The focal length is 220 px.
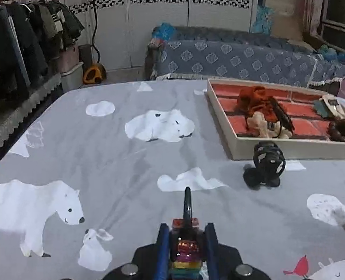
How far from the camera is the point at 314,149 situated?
26.4 centimetres

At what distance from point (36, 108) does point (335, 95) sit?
2797 millimetres

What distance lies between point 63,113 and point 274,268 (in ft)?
1.403

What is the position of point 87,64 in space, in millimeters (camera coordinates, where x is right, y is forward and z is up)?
(-1241, 2863, 1140)

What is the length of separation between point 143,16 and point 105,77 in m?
1.124

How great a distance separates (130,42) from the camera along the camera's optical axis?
10.293ft

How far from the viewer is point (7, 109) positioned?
4.494 ft

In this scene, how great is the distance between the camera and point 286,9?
285.5cm

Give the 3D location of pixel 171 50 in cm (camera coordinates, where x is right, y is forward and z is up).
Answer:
(-1.6, 139.2, 61.8)

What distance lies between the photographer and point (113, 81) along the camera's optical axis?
2873 millimetres

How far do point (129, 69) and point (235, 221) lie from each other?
11.369 feet

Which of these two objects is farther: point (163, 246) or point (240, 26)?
point (240, 26)

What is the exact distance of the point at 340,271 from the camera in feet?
0.422

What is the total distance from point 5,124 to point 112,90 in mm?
1314

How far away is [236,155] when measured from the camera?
10.59 inches

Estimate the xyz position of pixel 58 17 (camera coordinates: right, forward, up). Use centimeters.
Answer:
(-116.9, 172.6, 131.2)

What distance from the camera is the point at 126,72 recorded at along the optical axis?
319.8cm

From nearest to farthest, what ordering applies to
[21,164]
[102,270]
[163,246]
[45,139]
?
[163,246]
[102,270]
[21,164]
[45,139]

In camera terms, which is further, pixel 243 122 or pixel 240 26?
pixel 240 26

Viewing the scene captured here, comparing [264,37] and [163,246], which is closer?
[163,246]

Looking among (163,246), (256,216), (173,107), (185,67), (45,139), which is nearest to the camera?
(163,246)

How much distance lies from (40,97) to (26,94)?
0.448 metres

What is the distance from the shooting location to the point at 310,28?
261.5cm
